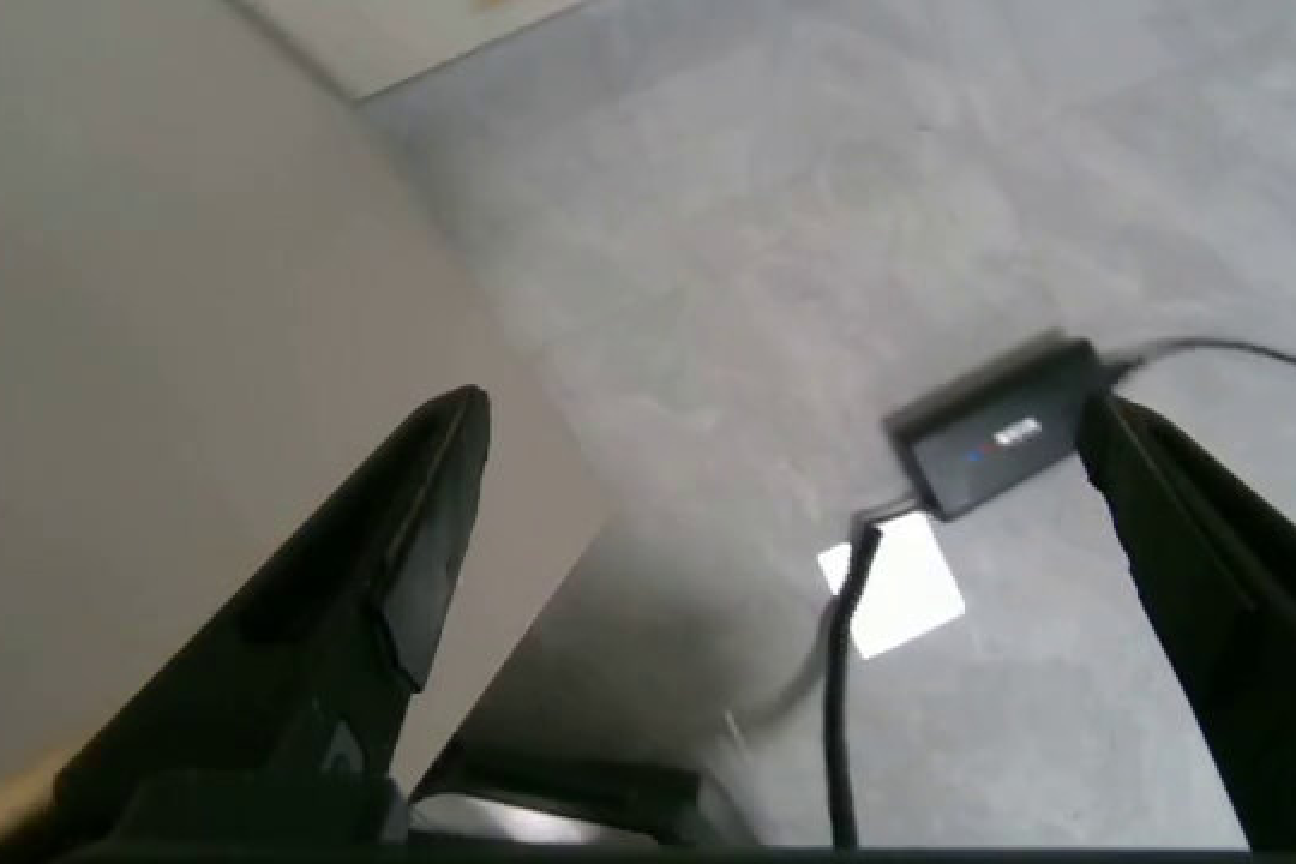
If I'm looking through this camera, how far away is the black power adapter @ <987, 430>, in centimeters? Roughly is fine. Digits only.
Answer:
72
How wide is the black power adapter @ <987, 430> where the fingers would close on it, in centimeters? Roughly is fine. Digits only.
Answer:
11
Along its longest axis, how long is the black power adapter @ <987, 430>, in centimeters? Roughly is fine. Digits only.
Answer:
21
